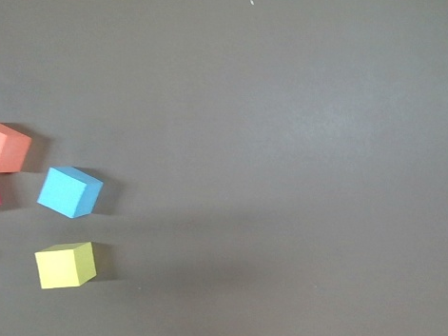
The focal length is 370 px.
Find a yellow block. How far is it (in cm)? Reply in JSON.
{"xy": [66, 265], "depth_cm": 57.2}
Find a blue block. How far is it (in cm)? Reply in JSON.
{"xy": [69, 192], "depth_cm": 55.4}
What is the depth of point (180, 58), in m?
0.581
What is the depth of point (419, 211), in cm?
61.6
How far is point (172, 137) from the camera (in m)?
0.601
